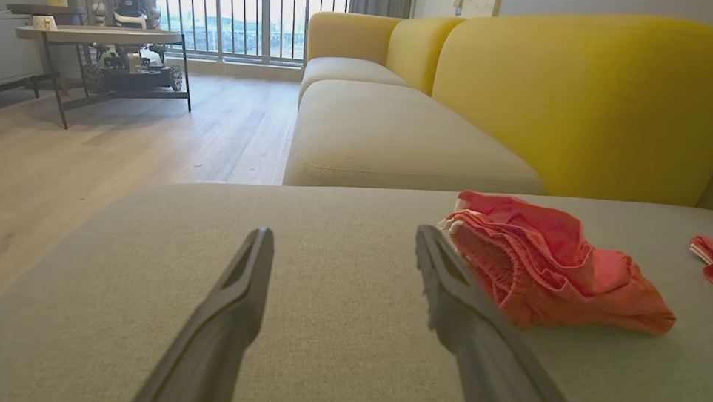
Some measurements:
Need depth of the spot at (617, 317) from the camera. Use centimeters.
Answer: 28.2
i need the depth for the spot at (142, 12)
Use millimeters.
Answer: 2492
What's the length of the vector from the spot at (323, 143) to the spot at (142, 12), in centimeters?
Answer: 254.0
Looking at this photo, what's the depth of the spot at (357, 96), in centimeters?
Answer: 131.5
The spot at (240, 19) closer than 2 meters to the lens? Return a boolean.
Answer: false
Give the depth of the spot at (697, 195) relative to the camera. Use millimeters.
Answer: 777
